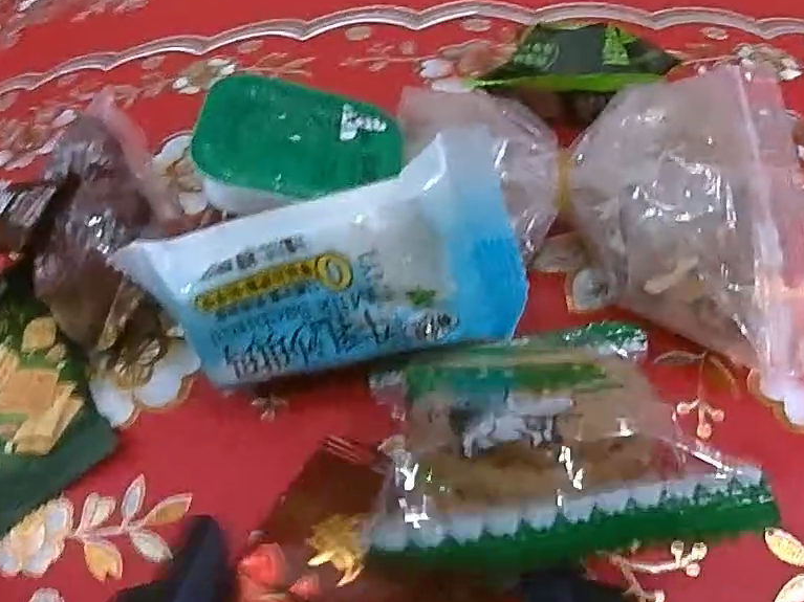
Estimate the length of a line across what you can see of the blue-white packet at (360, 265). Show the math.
True span: about 7.7 cm
Endpoints: (169, 314), (511, 227)
Span in the image = sqrt((511 - 169)^2 + (314 - 227)^2) = 353 px
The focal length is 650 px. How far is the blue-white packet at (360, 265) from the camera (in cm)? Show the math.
Depth = focal length * true span / span in the image = 650 * 7.7 / 353 = 14.2 cm
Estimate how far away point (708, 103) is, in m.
0.141
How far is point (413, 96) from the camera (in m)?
0.179
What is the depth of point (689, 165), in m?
0.133
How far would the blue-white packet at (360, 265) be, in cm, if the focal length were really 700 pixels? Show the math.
Depth = focal length * true span / span in the image = 700 * 7.7 / 353 = 15.3 cm
